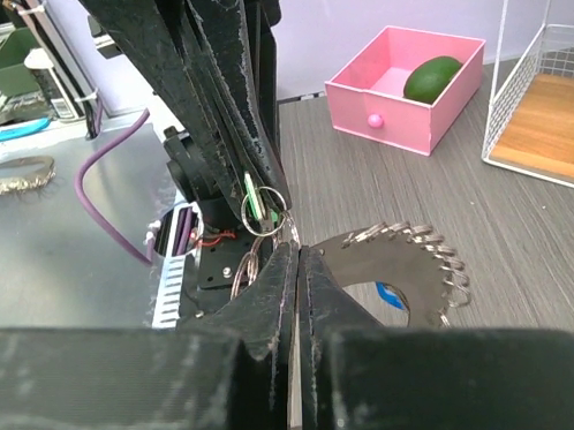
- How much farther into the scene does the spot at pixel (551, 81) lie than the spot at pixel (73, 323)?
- approx. 8.6cm
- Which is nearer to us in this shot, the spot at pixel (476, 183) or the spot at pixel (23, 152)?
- the spot at pixel (476, 183)
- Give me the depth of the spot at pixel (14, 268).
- approx. 58.0cm
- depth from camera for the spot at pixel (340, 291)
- approx. 10.2cm
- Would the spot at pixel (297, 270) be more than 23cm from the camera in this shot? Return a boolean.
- false
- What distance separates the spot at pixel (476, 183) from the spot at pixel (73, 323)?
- approx. 47.7cm
